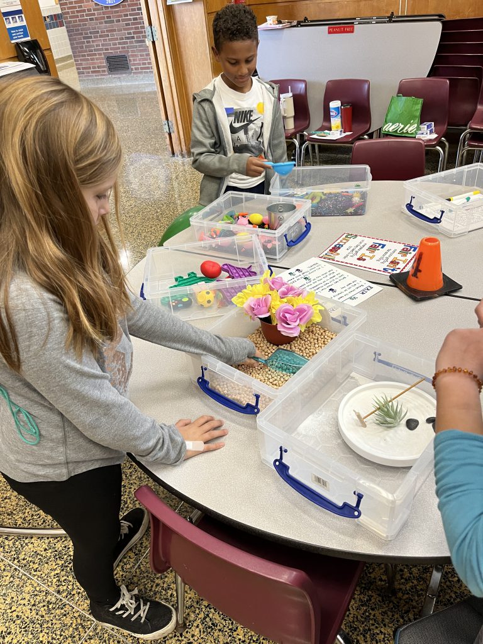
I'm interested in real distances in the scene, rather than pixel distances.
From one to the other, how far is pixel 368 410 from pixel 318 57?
4237mm

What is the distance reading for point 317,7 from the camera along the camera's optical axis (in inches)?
186

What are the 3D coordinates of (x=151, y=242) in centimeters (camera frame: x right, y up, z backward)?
(-67, 60, -355)

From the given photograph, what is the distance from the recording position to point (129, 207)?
13.9 feet

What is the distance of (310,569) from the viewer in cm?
104

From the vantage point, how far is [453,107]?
4055 mm

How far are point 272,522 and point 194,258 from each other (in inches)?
44.5

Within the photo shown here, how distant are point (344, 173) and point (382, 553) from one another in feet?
5.74

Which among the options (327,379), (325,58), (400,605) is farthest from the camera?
(325,58)

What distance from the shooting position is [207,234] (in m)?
1.85

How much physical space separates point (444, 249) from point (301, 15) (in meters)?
4.30

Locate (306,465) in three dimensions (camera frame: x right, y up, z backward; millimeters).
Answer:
(122, -269, -888)

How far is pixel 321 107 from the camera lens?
4.53 m

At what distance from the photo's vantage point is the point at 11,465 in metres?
1.01

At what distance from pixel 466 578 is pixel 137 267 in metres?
1.50

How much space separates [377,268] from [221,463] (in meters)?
0.94

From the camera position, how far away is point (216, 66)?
15.2ft

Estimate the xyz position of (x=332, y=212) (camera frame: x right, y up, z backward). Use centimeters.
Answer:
(39, 47, -202)

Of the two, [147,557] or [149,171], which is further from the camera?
[149,171]

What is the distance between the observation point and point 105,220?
1047mm

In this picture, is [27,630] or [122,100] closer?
[27,630]

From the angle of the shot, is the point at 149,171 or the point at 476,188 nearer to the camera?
the point at 476,188

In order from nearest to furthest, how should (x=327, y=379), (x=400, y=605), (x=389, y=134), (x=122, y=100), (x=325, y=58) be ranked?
(x=327, y=379), (x=400, y=605), (x=389, y=134), (x=325, y=58), (x=122, y=100)
